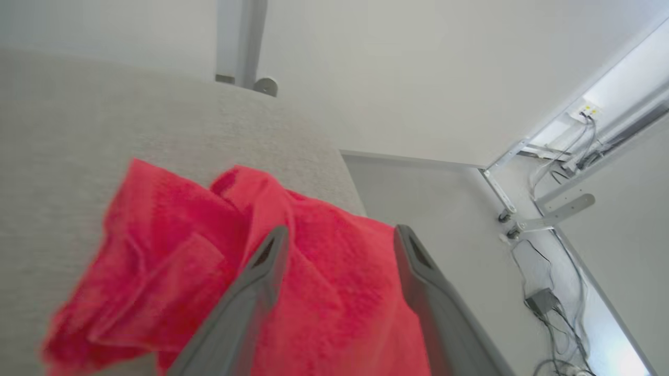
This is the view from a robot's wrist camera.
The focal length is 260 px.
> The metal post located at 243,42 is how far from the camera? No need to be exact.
That's 0.39 m.
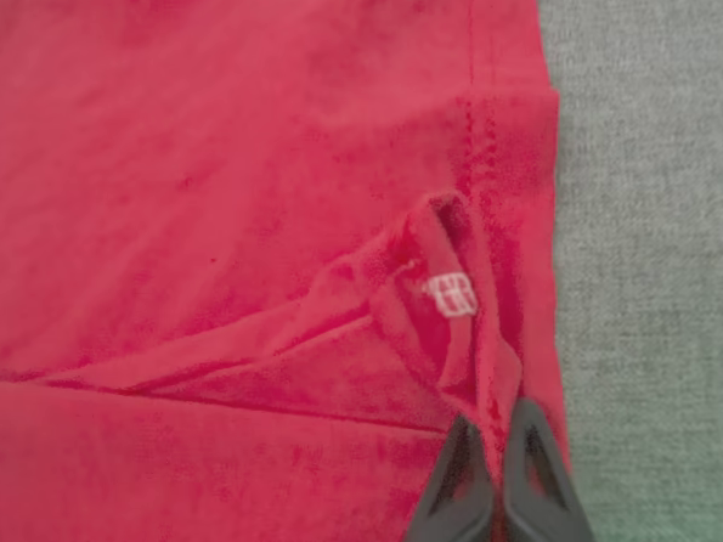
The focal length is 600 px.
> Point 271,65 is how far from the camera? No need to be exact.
That's 0.15 m.
